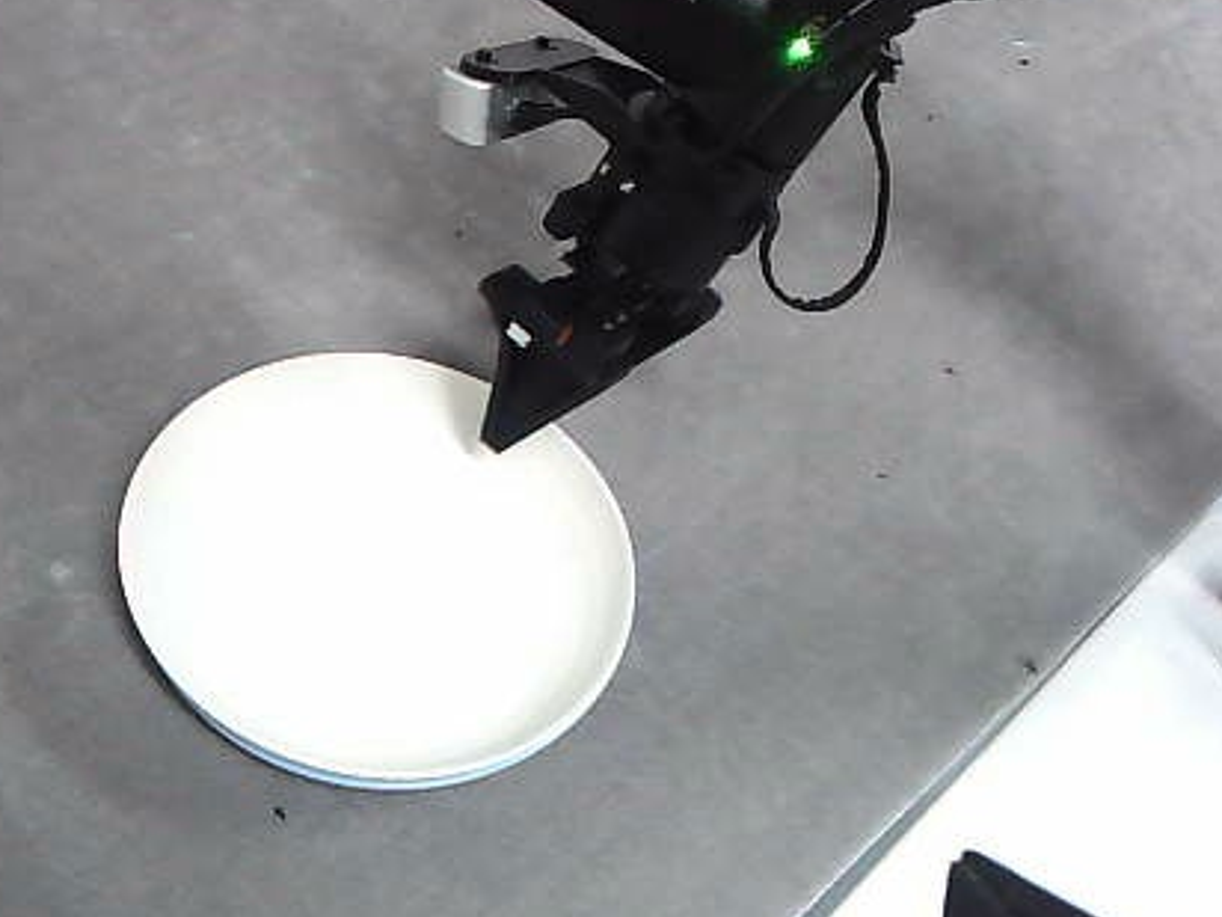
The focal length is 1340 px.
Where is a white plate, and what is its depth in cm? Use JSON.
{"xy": [392, 603], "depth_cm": 53.7}
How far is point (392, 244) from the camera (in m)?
0.654
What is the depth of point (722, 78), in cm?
44.2
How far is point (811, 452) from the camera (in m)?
0.617
